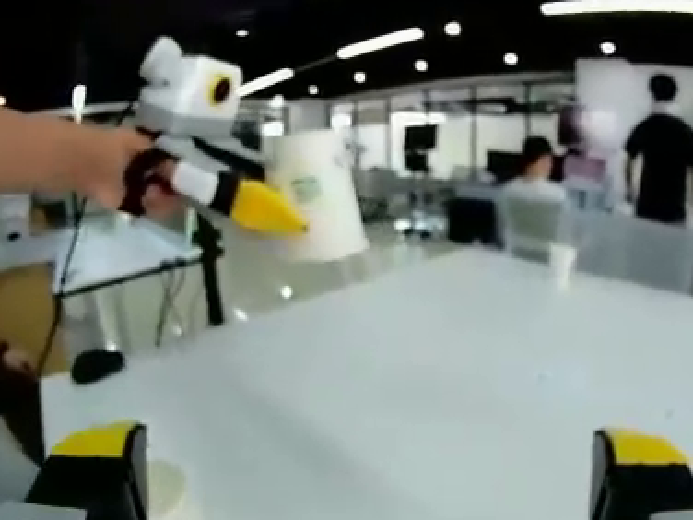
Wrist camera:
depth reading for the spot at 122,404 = 437 mm
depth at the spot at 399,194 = 5620 mm
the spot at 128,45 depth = 600 mm
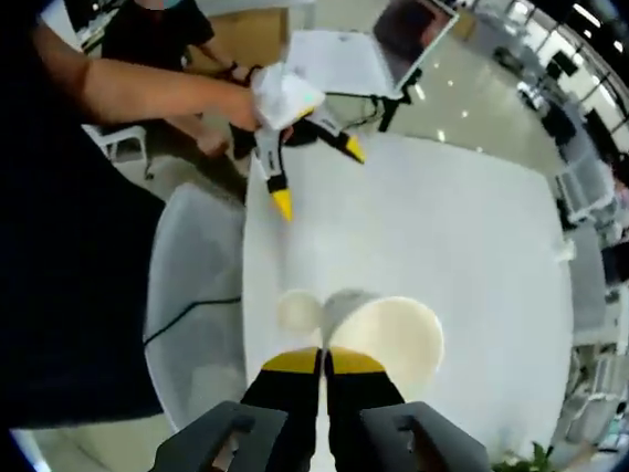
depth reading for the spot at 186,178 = 1283 mm
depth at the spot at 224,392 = 349 mm
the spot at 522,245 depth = 513 mm
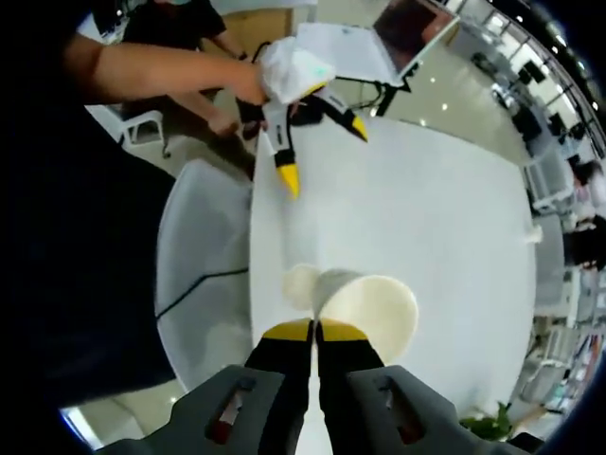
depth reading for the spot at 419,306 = 403 mm
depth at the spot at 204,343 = 284 mm
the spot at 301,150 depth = 449 mm
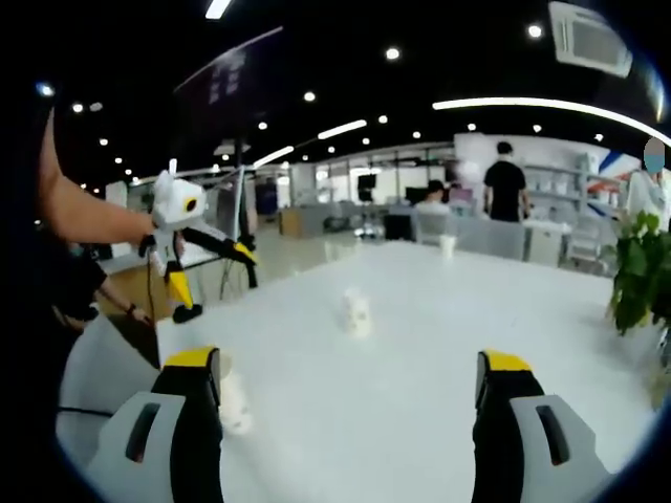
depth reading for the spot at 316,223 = 5492 mm
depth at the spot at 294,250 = 4437 mm
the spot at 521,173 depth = 1644 mm
